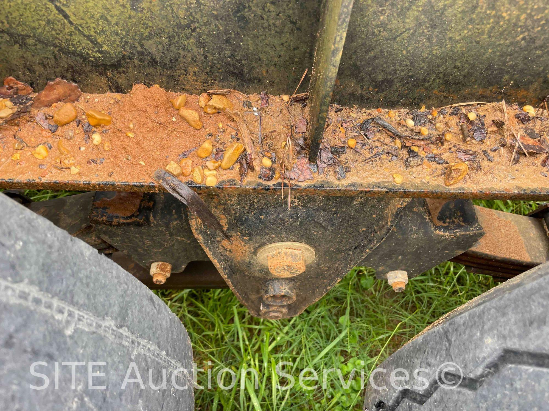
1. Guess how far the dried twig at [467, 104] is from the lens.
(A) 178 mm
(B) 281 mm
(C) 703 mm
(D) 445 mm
(C)
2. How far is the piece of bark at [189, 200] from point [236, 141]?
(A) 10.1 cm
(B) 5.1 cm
(A)
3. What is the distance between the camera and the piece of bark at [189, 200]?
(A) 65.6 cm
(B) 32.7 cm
(A)
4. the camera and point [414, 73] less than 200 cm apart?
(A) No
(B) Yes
(B)
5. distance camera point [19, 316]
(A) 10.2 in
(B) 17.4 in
(B)
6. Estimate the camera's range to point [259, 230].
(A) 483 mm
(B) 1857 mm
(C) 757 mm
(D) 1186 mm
(C)
